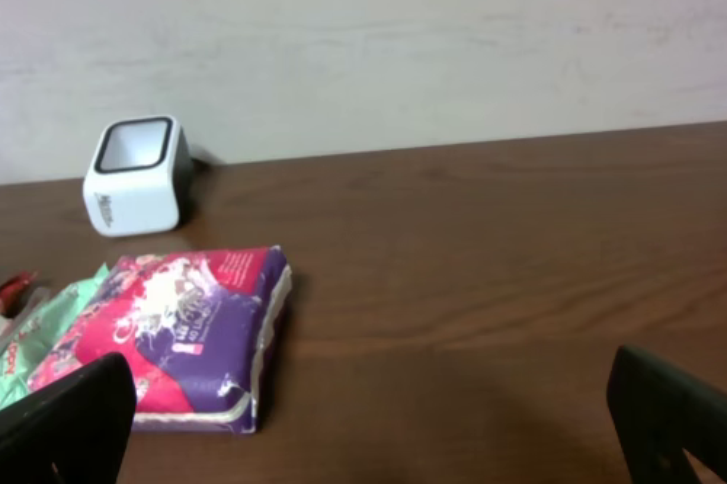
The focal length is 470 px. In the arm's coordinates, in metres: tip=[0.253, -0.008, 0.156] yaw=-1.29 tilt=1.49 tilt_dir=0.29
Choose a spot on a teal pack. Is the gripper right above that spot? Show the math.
Teal pack: at (37, 336)
Where the gripper would land: below the picture
Offset right in the picture ≈ -0.212 m
Offset up in the picture ≈ 0.146 m
Picture right, in the arm's axes = (cos(yaw), sin(yaw)) = (cos(-1.29), sin(-1.29)) = (0.277, -0.961)
Picture up, in the arm's axes = (-sin(yaw), cos(yaw)) = (0.961, 0.277)
Move = offset right × picture right + offset up × picture up = -0.212 × (0.277, -0.961) + 0.146 × (0.961, 0.277) = (0.082, 0.244) m
Goal = tip + move = (0.253, -0.008) + (0.082, 0.244) = (0.335, 0.236) m
Length of the move = √(0.082² + 0.244²) = 0.257 m
Lined up (within 0.02 m)? 0.257 ≥ 0.02, so no
